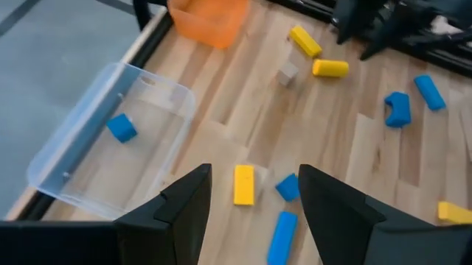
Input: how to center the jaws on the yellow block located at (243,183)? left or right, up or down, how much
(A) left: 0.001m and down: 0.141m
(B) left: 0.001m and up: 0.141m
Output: (A)
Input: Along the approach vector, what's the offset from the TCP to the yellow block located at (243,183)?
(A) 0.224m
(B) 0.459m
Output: (A)
